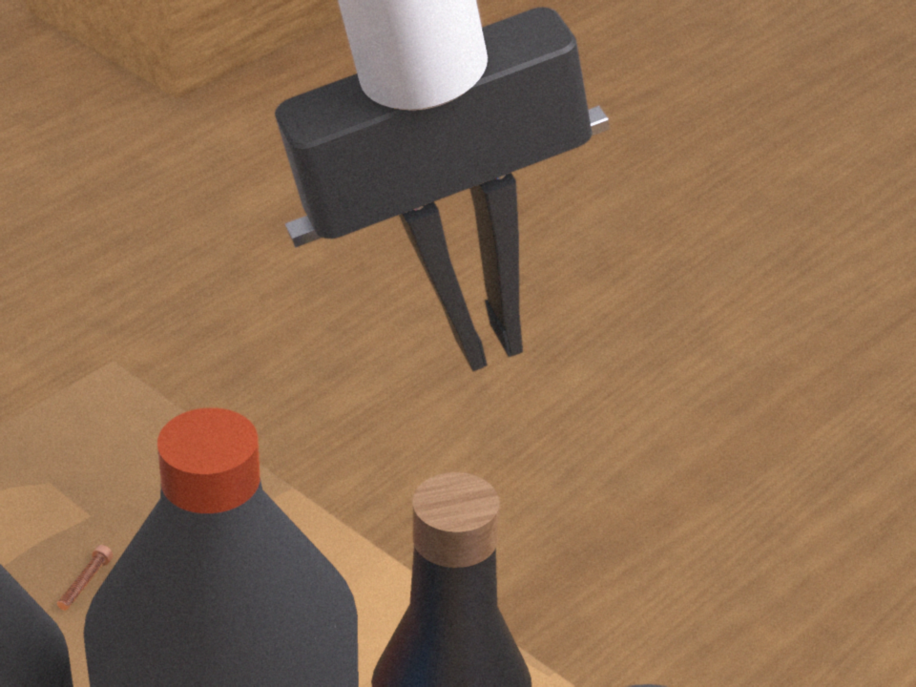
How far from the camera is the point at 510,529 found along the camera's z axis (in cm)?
218.1

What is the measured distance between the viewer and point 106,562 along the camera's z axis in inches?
40.48

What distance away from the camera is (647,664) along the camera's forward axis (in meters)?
2.04

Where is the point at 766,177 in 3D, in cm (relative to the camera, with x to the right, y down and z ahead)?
(39.0, -20.9, 268.6)

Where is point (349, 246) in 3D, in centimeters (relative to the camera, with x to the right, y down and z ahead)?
(-13.0, -11.6, 255.6)

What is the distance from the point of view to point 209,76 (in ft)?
9.27

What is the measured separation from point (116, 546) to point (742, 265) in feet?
5.23

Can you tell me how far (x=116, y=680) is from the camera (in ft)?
2.16

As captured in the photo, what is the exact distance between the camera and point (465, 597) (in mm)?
742

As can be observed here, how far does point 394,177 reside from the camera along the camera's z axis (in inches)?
31.38

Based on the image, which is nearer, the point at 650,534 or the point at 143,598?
the point at 143,598

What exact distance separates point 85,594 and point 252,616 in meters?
0.39

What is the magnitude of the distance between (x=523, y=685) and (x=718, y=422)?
1.56 metres

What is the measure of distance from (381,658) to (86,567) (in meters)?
0.28

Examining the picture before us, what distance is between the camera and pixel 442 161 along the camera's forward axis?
800 mm

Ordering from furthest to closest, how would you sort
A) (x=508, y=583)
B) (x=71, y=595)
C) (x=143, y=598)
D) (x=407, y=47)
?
(x=508, y=583)
(x=71, y=595)
(x=407, y=47)
(x=143, y=598)
